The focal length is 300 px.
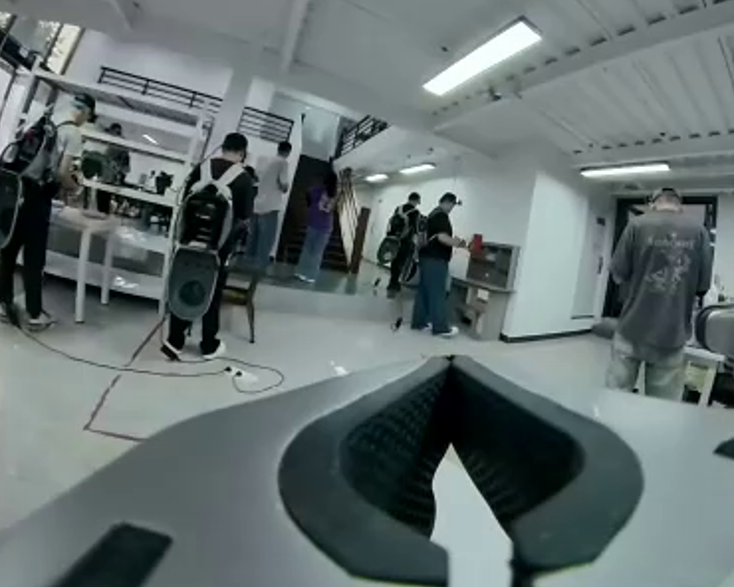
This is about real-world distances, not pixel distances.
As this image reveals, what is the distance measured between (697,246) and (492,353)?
2.60 meters

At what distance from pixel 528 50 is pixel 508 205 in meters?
2.30

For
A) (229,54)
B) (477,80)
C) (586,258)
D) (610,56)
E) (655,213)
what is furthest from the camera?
(586,258)

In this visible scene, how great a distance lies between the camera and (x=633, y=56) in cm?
104.0

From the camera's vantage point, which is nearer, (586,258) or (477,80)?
(477,80)

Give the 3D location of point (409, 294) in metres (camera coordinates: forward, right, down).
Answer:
(4.224, 0.587, 0.023)

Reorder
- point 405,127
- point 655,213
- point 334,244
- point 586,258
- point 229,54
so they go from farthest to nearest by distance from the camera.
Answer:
point 334,244 > point 586,258 > point 405,127 > point 229,54 > point 655,213

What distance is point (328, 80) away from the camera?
119.23 inches

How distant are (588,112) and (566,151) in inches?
51.77

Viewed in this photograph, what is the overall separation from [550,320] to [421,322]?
6.506 ft

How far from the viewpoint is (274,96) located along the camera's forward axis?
672.8 centimetres

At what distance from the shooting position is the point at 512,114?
2.77 metres

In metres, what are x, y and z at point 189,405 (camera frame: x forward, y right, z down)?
(1.665, -1.000, 0.655)

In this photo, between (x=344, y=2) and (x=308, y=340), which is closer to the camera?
(x=344, y=2)

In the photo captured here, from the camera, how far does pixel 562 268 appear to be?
12.524 feet

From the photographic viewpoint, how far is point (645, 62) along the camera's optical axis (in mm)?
1171

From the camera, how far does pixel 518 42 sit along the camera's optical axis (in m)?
1.18

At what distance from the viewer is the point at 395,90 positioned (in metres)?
3.06

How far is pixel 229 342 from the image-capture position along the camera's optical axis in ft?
8.38

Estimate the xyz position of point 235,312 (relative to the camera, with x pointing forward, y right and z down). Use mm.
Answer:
(3271, -1403, 233)

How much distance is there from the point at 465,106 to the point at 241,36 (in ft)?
8.87

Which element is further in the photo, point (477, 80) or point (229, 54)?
point (229, 54)

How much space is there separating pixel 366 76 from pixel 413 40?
1.15m
